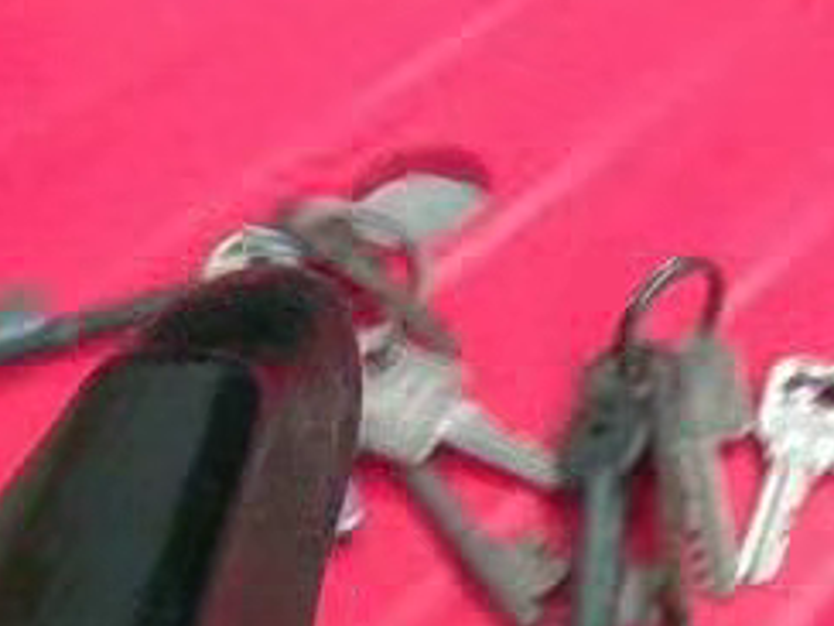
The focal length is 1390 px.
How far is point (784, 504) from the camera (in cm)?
23.7
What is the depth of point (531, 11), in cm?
33.0
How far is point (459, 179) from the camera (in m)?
0.299
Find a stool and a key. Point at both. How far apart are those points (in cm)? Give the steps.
Stool: at (117, 56), depth ≈ 31.0 cm
Key: at (514, 569), depth ≈ 22.6 cm
Gap across the image ≈ 13.5 cm
Depth gap = 31.0 − 22.6 = 8.4 cm
Total distance = √(gap across the image² + depth gap²) = √(13.5² + 8.4²) = 15.9 cm
